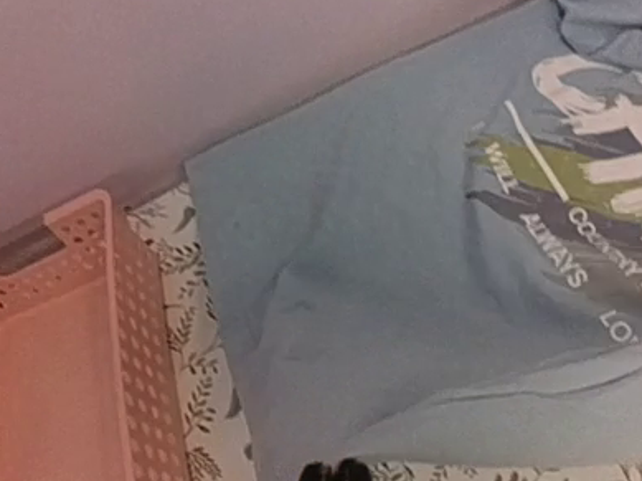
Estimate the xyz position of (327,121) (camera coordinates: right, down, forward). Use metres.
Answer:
(0.005, -0.100, 0.469)

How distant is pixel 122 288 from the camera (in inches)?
14.16

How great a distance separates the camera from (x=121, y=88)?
41.9cm

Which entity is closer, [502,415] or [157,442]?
[502,415]

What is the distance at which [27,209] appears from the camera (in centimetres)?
47.1

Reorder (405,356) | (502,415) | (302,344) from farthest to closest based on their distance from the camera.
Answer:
(302,344), (405,356), (502,415)

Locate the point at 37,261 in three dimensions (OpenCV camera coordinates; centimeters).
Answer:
(-23.4, 2.1, 42.6)

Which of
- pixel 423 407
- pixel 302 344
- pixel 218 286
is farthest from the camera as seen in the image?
pixel 218 286

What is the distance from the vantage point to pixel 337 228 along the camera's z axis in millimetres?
413

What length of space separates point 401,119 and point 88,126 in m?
0.259

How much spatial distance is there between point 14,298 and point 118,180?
0.144 metres

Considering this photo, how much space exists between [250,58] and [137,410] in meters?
0.286

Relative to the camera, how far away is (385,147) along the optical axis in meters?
0.436

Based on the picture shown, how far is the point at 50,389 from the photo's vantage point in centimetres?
41.9

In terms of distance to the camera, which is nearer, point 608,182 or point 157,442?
point 157,442

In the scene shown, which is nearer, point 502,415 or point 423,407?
point 502,415

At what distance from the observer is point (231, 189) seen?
0.466 metres

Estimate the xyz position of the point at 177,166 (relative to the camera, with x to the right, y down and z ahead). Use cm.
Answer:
(-13.1, -6.7, 50.0)

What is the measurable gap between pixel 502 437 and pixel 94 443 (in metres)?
0.288

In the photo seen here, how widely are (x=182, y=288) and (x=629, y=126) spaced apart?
365 millimetres

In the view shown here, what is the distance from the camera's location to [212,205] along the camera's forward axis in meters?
0.464

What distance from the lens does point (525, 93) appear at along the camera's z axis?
1.370ft

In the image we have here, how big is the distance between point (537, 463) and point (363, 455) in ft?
0.334
